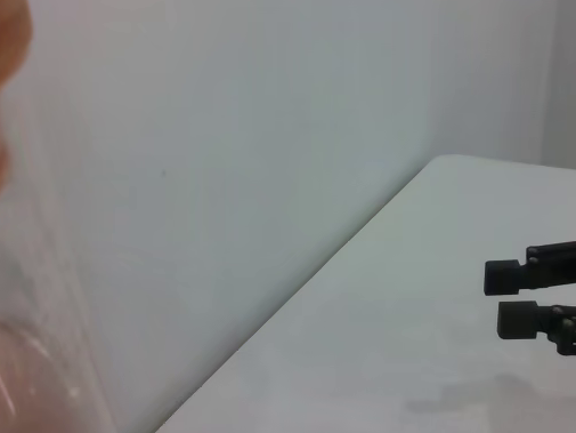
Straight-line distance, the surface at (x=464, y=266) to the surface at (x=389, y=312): 10 centimeters.
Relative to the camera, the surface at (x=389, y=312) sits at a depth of 55 centimeters.
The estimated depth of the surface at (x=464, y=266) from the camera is 60 centimeters.
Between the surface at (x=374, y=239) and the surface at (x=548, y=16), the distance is 59 centimeters.
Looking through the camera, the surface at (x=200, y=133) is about 43 centimeters away.
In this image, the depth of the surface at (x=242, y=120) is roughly 47 centimeters.
